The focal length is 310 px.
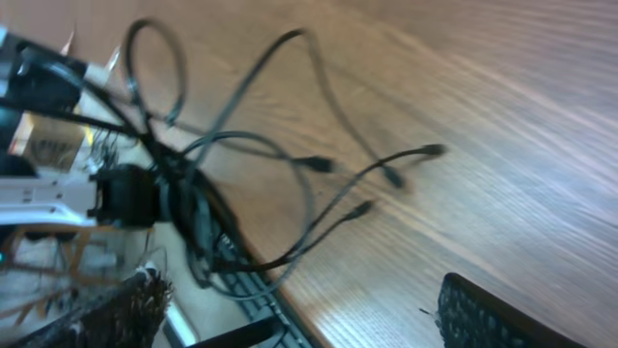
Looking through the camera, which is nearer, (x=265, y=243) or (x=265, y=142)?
(x=265, y=243)

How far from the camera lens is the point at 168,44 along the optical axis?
0.708 meters

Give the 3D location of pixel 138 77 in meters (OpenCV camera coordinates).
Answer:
(-0.412, -0.231, 0.765)

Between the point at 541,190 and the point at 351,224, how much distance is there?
19.6 centimetres

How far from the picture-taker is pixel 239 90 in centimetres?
54.3

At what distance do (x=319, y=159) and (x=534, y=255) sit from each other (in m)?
0.257

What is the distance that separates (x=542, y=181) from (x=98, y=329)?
34.4 centimetres

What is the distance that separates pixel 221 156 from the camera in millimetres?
544

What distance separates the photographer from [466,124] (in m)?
0.331

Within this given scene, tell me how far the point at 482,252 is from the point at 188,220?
409 millimetres

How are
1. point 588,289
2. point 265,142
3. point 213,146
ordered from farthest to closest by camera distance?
point 213,146
point 265,142
point 588,289

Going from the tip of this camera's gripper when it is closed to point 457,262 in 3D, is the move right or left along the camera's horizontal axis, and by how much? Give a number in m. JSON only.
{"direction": "right", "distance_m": 0.153}

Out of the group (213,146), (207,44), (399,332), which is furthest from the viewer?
(207,44)

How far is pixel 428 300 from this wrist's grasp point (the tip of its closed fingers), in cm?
28.1

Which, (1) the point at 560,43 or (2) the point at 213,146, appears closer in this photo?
(1) the point at 560,43

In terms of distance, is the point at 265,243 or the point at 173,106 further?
the point at 173,106

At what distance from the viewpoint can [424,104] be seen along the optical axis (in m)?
0.360

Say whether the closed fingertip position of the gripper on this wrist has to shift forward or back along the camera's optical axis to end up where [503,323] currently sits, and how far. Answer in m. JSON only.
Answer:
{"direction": "back", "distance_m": 0.028}

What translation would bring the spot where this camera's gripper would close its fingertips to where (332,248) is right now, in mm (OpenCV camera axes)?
(33, 62, 301)

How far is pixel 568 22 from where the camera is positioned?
296 millimetres

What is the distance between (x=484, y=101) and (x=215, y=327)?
47.8cm

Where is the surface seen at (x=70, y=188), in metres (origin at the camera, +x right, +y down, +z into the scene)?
(-0.285, 0.019, 0.374)

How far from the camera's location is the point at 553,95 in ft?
0.961

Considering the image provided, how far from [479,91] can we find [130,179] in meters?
0.432

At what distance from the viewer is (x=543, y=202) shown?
284 mm

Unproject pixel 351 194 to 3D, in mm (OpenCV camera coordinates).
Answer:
(56, 28, 394)

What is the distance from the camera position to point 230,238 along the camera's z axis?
47.6cm
